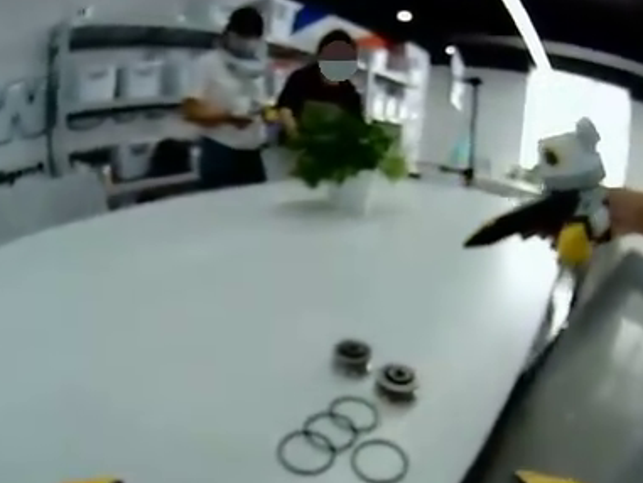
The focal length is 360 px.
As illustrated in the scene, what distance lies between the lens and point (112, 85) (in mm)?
1743

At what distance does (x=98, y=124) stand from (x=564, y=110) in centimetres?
559.3

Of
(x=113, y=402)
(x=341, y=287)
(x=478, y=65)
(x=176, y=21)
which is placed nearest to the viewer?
(x=113, y=402)

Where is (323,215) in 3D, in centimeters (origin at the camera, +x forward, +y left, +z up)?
(99.6, -0.5, 7.3)

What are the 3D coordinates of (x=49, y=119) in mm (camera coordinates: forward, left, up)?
(1869, 1824, 967)

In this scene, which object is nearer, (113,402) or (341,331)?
(113,402)

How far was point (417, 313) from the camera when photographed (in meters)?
0.47

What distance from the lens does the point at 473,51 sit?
4904 millimetres

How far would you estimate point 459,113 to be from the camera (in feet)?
16.22

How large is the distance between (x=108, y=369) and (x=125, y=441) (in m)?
0.11

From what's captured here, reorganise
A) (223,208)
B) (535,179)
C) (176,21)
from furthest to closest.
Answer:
(535,179) > (176,21) > (223,208)

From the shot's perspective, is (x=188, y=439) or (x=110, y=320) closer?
(x=188, y=439)

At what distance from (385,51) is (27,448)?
4.45m

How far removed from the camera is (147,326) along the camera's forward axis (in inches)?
15.72

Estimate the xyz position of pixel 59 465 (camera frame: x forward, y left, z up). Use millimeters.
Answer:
(186, 210, -164)

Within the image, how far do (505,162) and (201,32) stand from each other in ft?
14.71

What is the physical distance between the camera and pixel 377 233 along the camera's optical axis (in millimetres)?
838

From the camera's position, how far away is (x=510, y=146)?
4802 millimetres

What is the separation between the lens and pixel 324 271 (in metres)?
0.60

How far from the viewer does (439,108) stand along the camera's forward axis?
5120 mm

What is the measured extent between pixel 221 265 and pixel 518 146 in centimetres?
539.4

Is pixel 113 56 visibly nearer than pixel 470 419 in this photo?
No

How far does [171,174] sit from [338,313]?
7.025 ft
